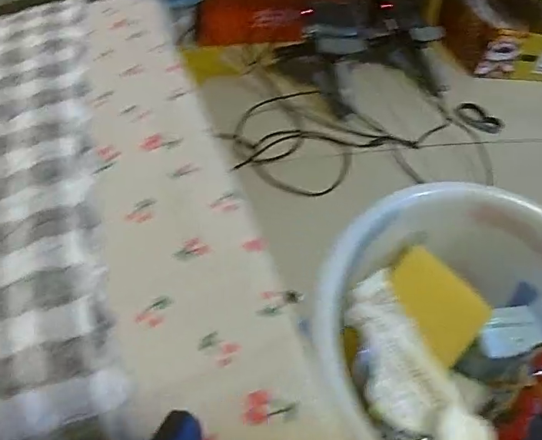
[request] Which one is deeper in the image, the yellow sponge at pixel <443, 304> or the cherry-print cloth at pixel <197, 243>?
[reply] the yellow sponge
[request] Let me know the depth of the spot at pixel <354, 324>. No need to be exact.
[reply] 20 cm
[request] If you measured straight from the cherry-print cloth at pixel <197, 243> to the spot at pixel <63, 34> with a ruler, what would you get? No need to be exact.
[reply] 22 cm
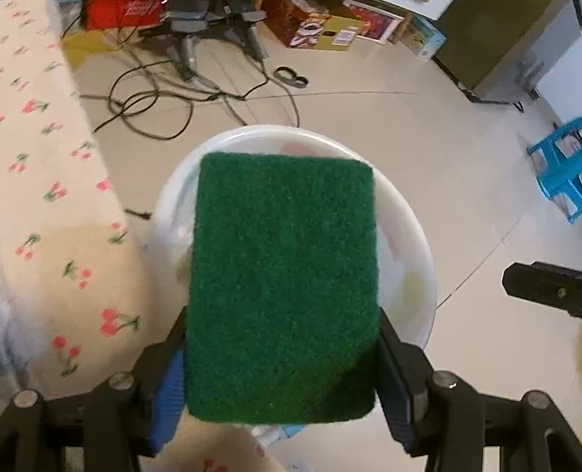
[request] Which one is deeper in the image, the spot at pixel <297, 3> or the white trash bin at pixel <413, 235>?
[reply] the spot at pixel <297, 3>
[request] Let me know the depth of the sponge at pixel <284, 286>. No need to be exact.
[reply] 10 cm
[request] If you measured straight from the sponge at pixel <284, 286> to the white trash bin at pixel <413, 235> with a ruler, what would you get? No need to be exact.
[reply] 17 cm
